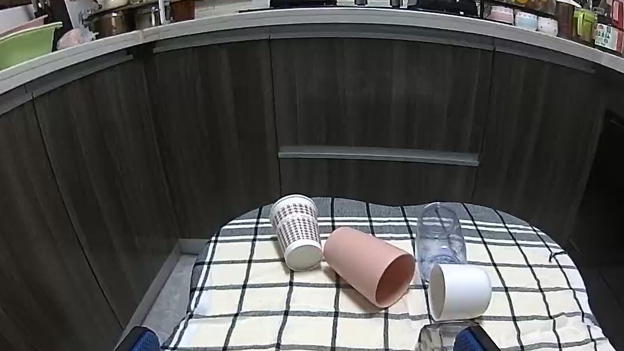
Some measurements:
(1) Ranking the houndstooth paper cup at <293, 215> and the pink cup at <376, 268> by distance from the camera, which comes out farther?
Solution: Between the houndstooth paper cup at <293, 215> and the pink cup at <376, 268>, the more distant from the lens is the houndstooth paper cup.
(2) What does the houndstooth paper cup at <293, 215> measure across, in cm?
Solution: For the houndstooth paper cup at <293, 215>, the width is 5.9 centimetres.
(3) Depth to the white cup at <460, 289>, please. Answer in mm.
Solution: The white cup at <460, 289> sits 373 millimetres from the camera.
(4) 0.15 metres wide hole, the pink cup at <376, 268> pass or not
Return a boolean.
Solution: true
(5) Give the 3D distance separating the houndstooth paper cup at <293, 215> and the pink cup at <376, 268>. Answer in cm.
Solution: Going straight from the houndstooth paper cup at <293, 215> to the pink cup at <376, 268> covers 15.4 centimetres.
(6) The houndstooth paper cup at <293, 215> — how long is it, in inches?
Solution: Along its longest axis, the houndstooth paper cup at <293, 215> measures 4.4 inches.
